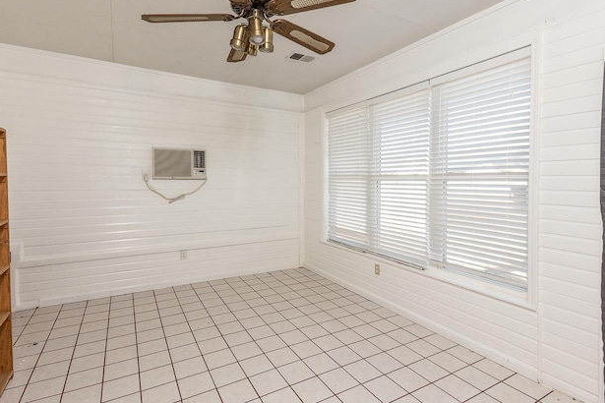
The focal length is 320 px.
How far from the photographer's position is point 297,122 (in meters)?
4.95

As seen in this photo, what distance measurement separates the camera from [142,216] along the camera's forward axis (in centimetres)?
387

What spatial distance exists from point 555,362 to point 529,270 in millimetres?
597

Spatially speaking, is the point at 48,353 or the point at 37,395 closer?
the point at 37,395

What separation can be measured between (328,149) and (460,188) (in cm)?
213

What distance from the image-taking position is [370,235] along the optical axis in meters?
3.75

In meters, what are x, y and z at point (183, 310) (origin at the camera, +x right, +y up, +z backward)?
(-1.26, -1.15, -3.36)

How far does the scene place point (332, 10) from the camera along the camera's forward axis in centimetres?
248

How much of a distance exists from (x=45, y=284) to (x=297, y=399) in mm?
3111

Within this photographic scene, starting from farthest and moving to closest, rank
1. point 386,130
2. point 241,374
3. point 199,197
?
point 199,197, point 386,130, point 241,374

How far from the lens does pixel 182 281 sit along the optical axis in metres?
4.15

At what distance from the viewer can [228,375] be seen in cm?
223

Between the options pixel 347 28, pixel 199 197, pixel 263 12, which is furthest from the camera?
pixel 199 197

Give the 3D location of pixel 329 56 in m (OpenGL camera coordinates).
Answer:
(0.28, 1.55, -3.42)

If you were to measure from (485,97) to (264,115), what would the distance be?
117 inches

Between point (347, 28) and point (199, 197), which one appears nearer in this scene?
point (347, 28)

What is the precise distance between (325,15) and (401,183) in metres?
1.72

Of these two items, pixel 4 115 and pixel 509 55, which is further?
pixel 4 115

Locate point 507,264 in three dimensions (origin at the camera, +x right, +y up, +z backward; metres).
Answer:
(1.54, -0.48, -2.41)

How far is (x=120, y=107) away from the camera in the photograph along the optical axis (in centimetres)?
372

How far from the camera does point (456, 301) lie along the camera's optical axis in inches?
107

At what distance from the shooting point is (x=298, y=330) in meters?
2.90

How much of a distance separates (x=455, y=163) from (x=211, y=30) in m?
2.44
